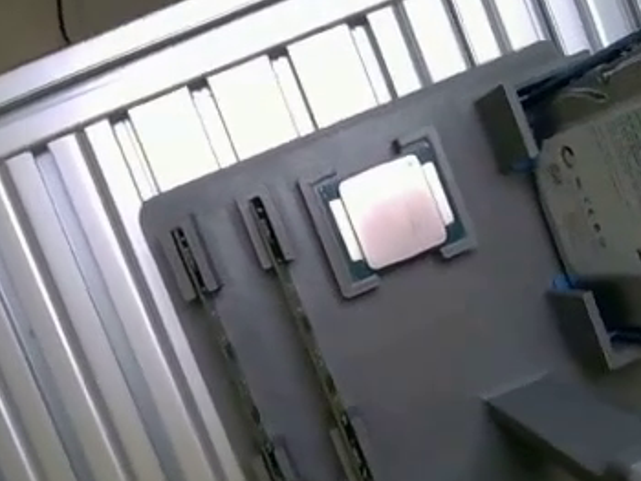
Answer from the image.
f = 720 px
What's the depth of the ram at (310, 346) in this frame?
around 12.9 inches
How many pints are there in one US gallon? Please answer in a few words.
Eight pints
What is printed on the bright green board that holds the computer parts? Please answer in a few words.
The board is grey, not green.
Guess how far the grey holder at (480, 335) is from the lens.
around 13.2 inches
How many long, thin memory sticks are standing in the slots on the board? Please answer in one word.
Two
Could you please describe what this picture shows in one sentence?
A grey board holding a square metal-topped computer chip, thin upright circuit sticks and a partly visible metallic component rests against a ridged, silvery surface.
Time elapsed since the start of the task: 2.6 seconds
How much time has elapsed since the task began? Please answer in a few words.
2.6 seconds
